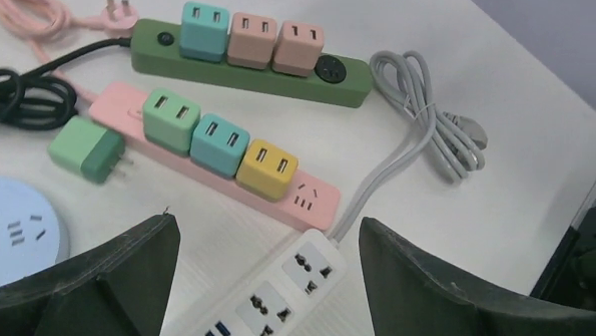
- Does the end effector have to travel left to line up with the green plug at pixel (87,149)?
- yes
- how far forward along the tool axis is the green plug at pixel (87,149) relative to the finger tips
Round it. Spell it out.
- five inches
